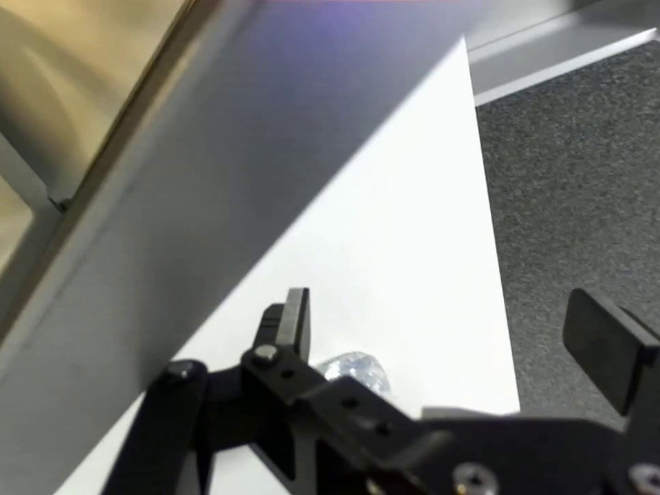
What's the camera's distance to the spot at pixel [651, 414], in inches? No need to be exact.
About 3 inches
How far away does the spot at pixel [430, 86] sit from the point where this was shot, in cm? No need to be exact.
About 33 centimeters
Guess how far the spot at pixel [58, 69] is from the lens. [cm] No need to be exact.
About 29 centimeters
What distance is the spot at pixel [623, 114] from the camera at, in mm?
About 1447 millimeters
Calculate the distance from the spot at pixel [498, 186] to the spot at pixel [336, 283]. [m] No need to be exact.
About 1.27 meters
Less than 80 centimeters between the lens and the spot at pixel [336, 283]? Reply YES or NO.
YES
